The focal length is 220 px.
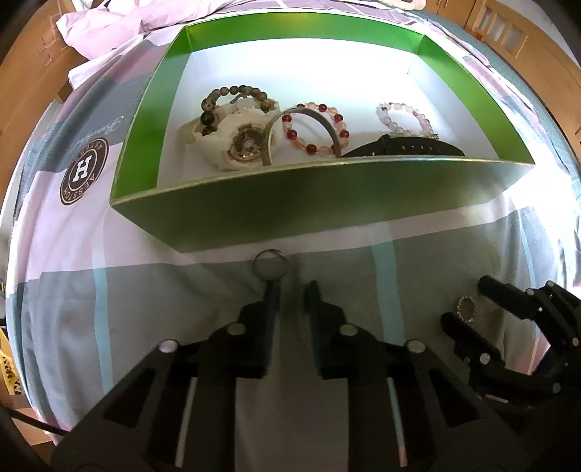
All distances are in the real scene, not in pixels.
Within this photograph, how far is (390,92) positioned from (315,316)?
0.780 feet

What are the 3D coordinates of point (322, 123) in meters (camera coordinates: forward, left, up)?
(0.137, -0.022, 0.073)

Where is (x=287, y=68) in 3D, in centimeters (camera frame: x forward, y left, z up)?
(19.7, 0.3, 17.8)

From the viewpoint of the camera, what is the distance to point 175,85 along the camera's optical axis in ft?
0.426

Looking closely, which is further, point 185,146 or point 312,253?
point 185,146

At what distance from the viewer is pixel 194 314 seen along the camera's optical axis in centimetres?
11.7

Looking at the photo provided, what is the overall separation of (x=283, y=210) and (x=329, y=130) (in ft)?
0.261

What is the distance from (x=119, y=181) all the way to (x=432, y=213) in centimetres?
19.4

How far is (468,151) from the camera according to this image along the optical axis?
16.6cm

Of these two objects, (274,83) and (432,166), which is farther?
(274,83)

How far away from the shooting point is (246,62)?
18.7cm

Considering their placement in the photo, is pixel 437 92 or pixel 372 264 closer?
pixel 372 264

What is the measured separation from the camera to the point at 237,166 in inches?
5.45

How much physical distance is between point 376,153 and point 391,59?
0.190 metres

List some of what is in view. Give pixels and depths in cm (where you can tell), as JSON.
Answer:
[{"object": "dark ring", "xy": [256, 267]}, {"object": "green box", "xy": [291, 214], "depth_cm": 10.4}, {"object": "bedspread", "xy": [145, 291], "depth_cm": 11.9}]

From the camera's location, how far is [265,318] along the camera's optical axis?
0.085 meters

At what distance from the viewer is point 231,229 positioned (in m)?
0.108

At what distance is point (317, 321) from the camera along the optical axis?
0.086m
